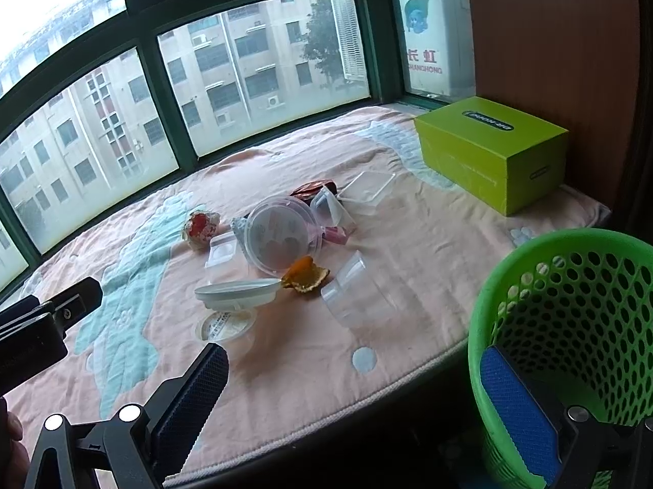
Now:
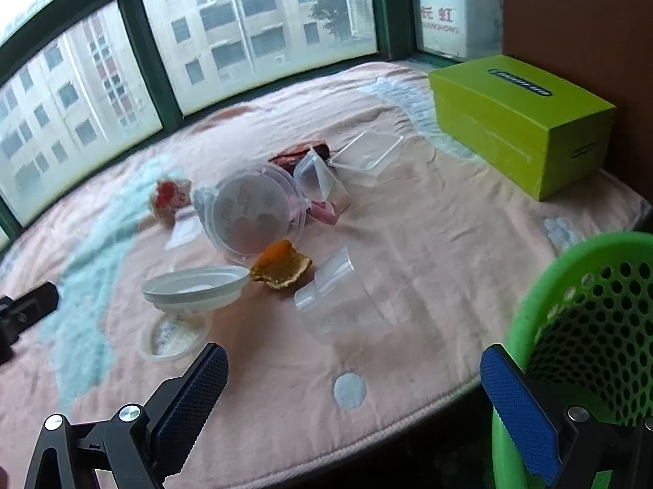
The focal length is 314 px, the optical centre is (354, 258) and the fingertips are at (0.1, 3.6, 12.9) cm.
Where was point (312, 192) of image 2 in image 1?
[325, 221]
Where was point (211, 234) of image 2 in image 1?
[248, 252]
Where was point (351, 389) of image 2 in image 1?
[365, 358]
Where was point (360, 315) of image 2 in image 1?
[368, 308]
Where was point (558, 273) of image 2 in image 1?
[513, 260]
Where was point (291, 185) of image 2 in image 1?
[309, 215]
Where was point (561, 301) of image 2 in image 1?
[520, 284]
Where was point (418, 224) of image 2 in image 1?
[410, 242]
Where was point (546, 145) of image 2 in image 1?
[506, 171]
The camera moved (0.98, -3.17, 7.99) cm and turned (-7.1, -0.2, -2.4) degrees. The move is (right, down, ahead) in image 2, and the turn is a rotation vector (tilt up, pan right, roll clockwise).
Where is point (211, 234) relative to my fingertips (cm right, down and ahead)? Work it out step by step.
In image 1: (248, 252)
Lens distortion: too large to triangulate
Estimated depth ≈ 25.7 cm
Right of the camera ≈ -12.7 cm
Down from the camera ≈ -2.1 cm
Offset = (right, down, depth) - fingertips = (-12.7, -2.1, 25.7) - (0.1, 3.6, 12.9) = (-12.8, -5.7, 12.8) cm
Would the fingertips close on that exact spot? no
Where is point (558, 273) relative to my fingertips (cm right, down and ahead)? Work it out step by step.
In image 1: (513, 260)
Lens distortion: too large to triangulate
Estimated depth ≈ 17.2 cm
Right of the camera ≈ 13.2 cm
Down from the camera ≈ 1.0 cm
Offset = (right, down, depth) - fingertips = (13.2, 1.0, 17.2) - (0.1, 3.6, 12.9) = (13.1, -2.6, 4.3) cm
Would the fingertips close on that exact spot? no
